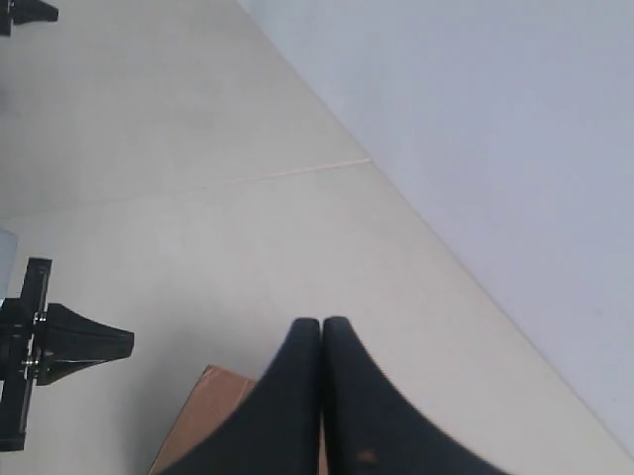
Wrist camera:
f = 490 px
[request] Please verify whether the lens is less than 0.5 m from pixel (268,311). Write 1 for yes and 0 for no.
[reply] 0
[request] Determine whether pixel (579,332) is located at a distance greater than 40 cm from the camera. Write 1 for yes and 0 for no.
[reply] 1
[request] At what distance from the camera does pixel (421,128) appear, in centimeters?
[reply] 81.3 cm
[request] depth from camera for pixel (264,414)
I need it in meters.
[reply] 0.076 m
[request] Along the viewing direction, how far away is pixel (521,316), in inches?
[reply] 28.5 in
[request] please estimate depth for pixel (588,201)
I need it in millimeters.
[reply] 585 mm
